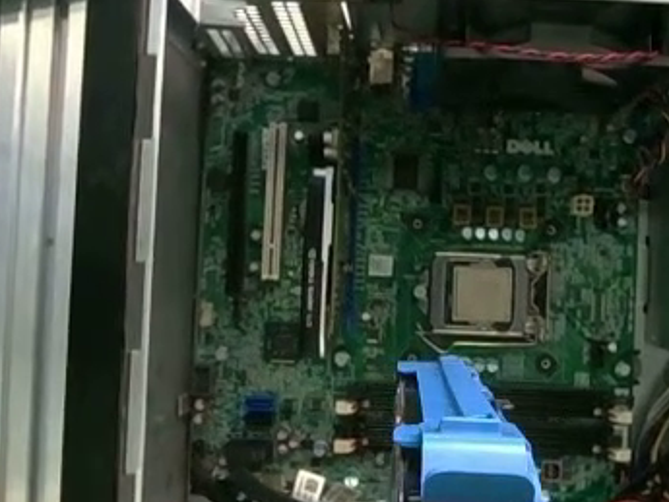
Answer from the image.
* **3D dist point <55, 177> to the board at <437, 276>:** 22.8 cm
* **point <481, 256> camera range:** 41.6 cm
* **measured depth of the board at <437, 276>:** 41.9 cm
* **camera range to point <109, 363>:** 27.8 cm
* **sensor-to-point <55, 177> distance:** 46.1 cm
